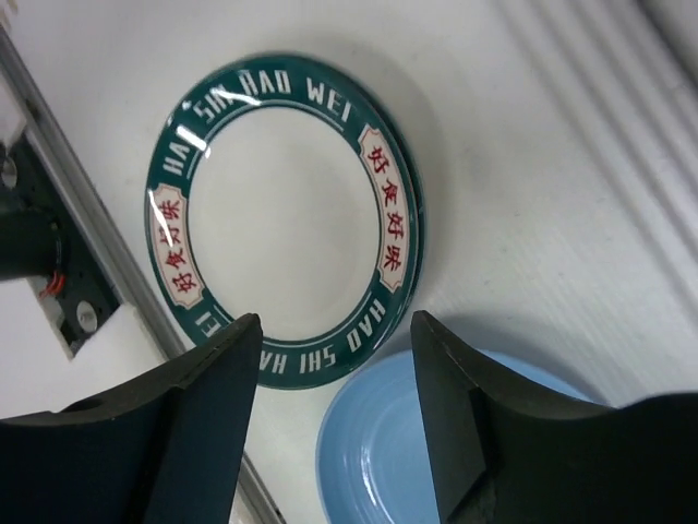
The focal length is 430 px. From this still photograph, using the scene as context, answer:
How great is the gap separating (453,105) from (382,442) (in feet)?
0.676

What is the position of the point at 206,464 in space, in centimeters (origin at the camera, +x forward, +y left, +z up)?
(9.3, 3.1, -4.3)

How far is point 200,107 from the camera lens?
279 mm

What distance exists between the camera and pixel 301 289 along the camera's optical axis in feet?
0.970

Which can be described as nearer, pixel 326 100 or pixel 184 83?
pixel 326 100

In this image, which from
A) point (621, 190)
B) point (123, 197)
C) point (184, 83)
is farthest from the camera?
point (123, 197)

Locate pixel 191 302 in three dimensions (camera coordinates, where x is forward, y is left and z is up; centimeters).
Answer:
(32.5, 12.1, -2.8)

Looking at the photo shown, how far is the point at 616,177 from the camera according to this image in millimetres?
200

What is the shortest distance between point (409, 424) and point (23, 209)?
39.8 cm

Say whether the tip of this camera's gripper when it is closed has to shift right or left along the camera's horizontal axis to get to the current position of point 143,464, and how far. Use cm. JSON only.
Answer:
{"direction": "left", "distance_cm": 2.7}

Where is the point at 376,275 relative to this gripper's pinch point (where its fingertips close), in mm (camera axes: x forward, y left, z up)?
(106, -20, 13)

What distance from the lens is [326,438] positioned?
0.282 m

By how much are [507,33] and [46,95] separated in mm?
403

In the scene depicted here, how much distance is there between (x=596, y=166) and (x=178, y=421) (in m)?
0.207

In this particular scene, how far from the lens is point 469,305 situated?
0.243 metres

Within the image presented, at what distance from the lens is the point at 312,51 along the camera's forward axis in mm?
261

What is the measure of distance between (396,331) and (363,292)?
3.1 centimetres

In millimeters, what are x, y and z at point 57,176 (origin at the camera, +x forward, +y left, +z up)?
(393, 271, 82)

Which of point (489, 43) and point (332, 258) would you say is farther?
point (332, 258)

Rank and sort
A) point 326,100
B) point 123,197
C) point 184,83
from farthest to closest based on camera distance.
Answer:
point 123,197 > point 184,83 > point 326,100

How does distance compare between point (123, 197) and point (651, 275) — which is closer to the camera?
point (651, 275)

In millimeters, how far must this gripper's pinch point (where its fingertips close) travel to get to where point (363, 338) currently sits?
107

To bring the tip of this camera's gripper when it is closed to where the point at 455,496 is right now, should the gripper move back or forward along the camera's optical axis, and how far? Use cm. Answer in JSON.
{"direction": "back", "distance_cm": 6.0}

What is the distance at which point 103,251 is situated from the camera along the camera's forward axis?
0.389 m

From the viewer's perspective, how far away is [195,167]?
0.311 m

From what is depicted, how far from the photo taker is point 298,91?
0.818 feet

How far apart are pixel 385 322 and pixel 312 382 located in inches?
2.69
